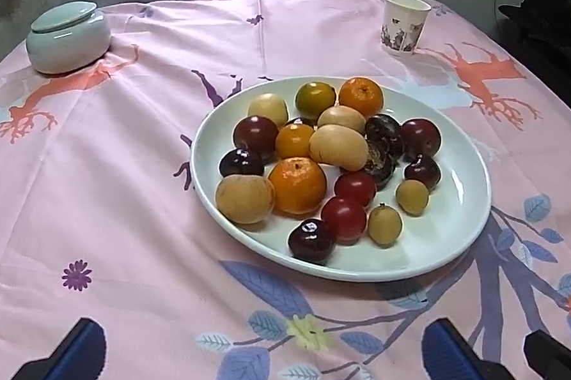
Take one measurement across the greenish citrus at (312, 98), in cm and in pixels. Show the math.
Physical span ≈ 4.2 cm
Endpoints: (298, 111), (330, 84)
Span in the image = √((330 - 298)² + (111 - 84)²) = 42 px
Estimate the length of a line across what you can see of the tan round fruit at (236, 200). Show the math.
Physical span ≈ 4.1 cm
Endpoints: (214, 199), (273, 203)
Span in the image = √((273 - 214)² + (203 - 199)²) = 59 px
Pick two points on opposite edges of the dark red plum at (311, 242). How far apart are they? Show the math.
Physical span ≈ 2.9 cm
Endpoints: (296, 227), (327, 258)
Span in the image = √((327 - 296)² + (258 - 227)²) = 44 px
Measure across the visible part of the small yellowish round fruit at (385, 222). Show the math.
Physical span ≈ 2.9 cm
Endpoints: (376, 244), (392, 207)
Span in the image = √((392 - 376)² + (244 - 207)²) = 40 px
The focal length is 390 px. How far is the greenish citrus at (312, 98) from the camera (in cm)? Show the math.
Depth = focal length × physical span / span in the image = 390 × 4.2 / 42 = 39.0 cm
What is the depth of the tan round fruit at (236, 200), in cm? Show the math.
Depth = focal length × physical span / span in the image = 390 × 4.1 / 59 = 27.1 cm
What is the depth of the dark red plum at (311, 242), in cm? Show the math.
Depth = focal length × physical span / span in the image = 390 × 2.9 / 44 = 25.7 cm
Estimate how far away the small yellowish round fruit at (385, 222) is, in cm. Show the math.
Depth = focal length × physical span / span in the image = 390 × 2.9 / 40 = 28.3 cm
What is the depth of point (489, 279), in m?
0.265
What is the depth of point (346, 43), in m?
0.552
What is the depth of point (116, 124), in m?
0.409
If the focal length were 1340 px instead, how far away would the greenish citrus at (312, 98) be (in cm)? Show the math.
Depth = focal length × physical span / span in the image = 1340 × 4.2 / 42 = 134.0 cm
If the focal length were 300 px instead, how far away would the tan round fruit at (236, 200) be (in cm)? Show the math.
Depth = focal length × physical span / span in the image = 300 × 4.1 / 59 = 20.8 cm
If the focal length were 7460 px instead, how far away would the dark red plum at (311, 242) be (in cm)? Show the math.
Depth = focal length × physical span / span in the image = 7460 × 2.9 / 44 = 491.7 cm
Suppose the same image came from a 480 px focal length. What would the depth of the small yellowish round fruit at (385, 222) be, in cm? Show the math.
Depth = focal length × physical span / span in the image = 480 × 2.9 / 40 = 34.8 cm
